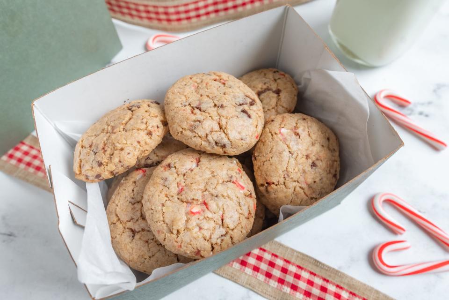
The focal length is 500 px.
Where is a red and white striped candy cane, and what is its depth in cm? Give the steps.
Pixel: (160, 40)
Opposite edges: (145, 44), (178, 36)
Apparent span = sqrt((178 - 145)**2 + (44 - 36)**2) = 34 px
True span ~ 2.9 cm
Distance = focal length * true span / apparent span = 500 * 2.9 / 34 = 42.6 cm
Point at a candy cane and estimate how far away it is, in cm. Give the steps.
Pixel: (404, 117)
Opposite edges: (377, 93), (442, 149)
Apparent span = sqrt((442 - 377)**2 + (149 - 93)**2) = 86 px
True span ~ 6.4 cm
Distance = focal length * true span / apparent span = 500 * 6.4 / 86 = 37.2 cm
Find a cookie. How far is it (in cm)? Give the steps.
Pixel: (199, 203)
Opposite edges: (144, 196), (254, 210)
Apparent span = sqrt((254 - 144)**2 + (210 - 196)**2) = 111 px
True span ~ 6.4 cm
Distance = focal length * true span / apparent span = 500 * 6.4 / 111 = 28.8 cm
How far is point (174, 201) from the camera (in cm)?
28.3
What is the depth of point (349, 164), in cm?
32.9
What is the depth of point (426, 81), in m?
0.395
